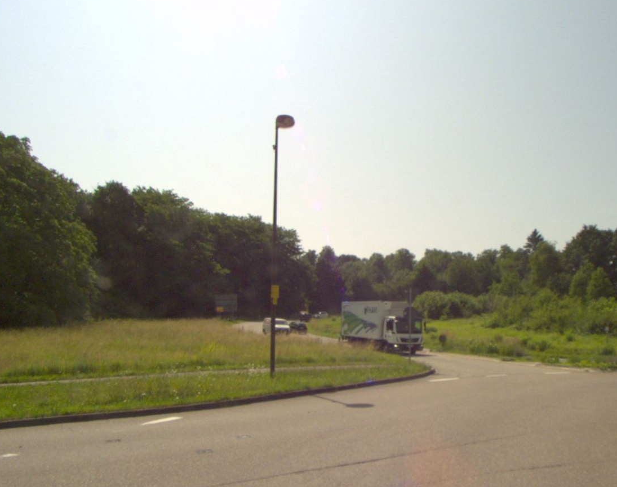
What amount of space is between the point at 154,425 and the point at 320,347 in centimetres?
2032

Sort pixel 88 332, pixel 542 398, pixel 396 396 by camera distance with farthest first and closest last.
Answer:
pixel 88 332 → pixel 396 396 → pixel 542 398

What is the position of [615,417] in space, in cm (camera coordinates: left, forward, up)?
(-559, 841, -312)

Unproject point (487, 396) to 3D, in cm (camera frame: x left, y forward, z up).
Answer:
(-454, 1207, -383)

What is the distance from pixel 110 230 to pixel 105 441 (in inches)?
3204

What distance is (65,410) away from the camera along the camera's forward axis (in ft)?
32.4

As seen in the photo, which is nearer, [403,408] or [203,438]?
[203,438]

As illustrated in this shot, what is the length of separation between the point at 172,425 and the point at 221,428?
1138mm

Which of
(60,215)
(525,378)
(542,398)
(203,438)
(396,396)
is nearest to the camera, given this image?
(203,438)

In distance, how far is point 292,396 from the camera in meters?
12.2

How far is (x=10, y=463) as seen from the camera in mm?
6714

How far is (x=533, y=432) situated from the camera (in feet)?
24.4

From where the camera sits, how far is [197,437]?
805 centimetres

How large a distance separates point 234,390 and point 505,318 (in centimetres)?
5006

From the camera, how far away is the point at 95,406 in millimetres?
10364

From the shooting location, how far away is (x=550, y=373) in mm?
19049

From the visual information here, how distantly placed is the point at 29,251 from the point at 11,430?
4549cm

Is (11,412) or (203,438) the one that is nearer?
(203,438)

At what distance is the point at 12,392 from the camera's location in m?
13.7

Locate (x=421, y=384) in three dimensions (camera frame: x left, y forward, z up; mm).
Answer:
(-3662, 15481, -4491)

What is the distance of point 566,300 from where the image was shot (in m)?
55.7

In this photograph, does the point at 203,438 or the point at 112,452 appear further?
the point at 203,438

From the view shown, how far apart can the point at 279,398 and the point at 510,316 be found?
163ft
